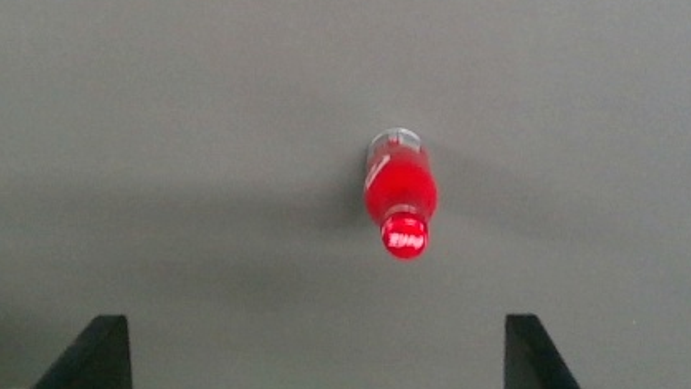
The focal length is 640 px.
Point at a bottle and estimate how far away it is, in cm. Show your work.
Pixel: (399, 181)
Endpoints: (365, 203), (435, 184)
Span in pixels = sqrt((435 - 365)^2 + (203 - 184)^2) = 73 px
Physical span ≈ 5.1 cm
Distance = focal length * physical span / span in pixels = 640 * 5.1 / 73 = 44.7 cm
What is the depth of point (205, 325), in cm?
58.7
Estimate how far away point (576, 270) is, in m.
0.570
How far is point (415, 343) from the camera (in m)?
0.585
